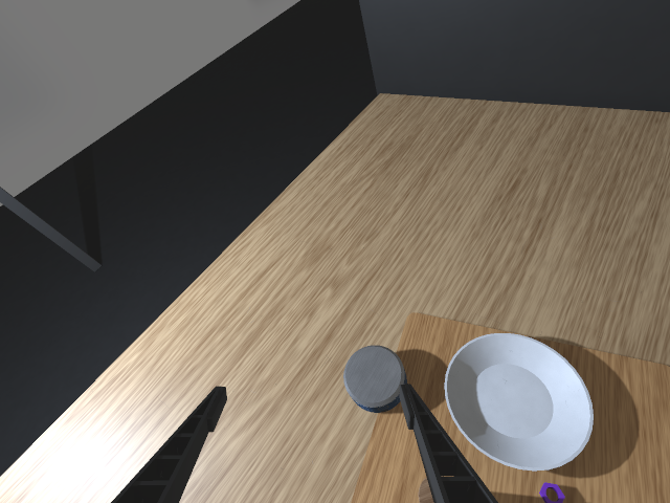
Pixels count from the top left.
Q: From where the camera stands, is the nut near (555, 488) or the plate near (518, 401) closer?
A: nut
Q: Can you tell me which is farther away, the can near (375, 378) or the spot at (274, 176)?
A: spot at (274, 176)
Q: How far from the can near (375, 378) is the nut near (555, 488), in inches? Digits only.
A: 8.6
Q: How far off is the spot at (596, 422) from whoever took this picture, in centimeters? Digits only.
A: 39.3
